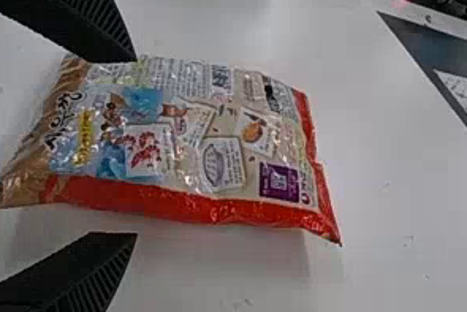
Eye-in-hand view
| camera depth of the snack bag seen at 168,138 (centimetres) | 23 |
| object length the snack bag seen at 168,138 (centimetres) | 20 |
